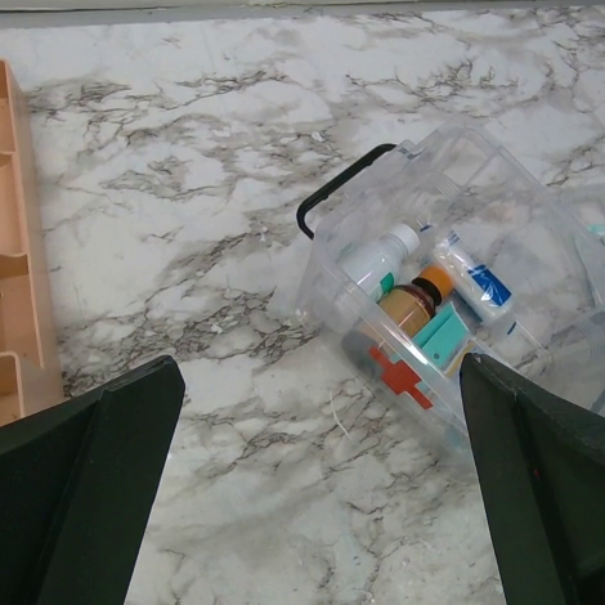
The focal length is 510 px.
Of the orange cap at pixel column 433, row 273 and the black handle, the object farther from the gripper's fingertips is the orange cap.
To avoid the white bottle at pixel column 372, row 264, the gripper should sidestep left.
